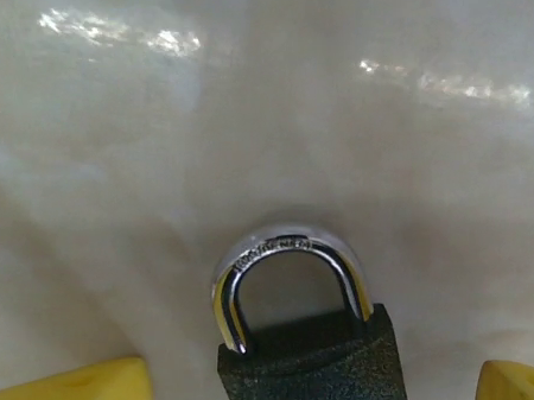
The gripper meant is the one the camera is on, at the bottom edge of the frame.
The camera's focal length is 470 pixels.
Fingertips to the silver shackle, what's the distance? Report lengths in centimetres.
3.6
Fingertips to the small dark padlock, what's the distance? Report lengths in centimetres.
1.3
